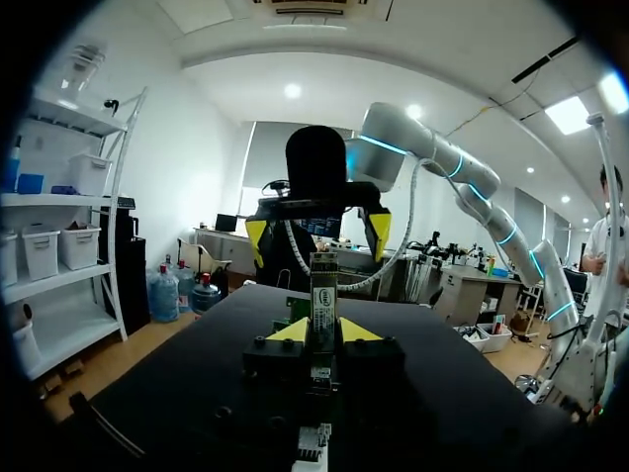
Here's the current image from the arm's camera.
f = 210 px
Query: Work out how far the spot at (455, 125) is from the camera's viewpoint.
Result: Around 1.90 m.
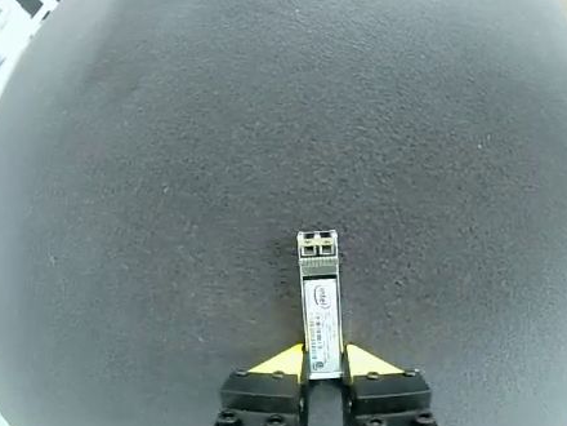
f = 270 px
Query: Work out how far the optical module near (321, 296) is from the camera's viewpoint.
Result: Around 0.09 m.
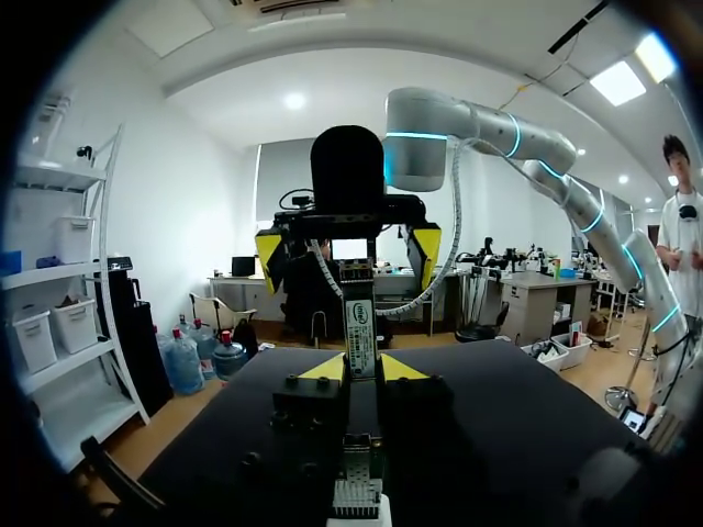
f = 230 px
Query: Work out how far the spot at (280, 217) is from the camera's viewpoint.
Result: Around 0.21 m.
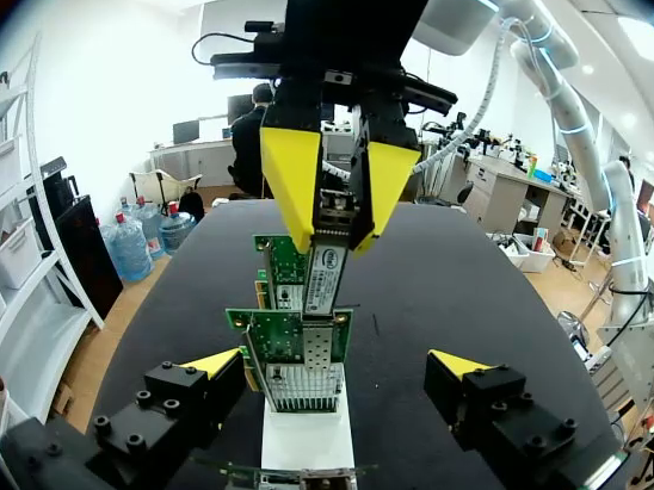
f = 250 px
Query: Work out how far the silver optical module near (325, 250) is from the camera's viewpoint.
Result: Around 0.10 m.
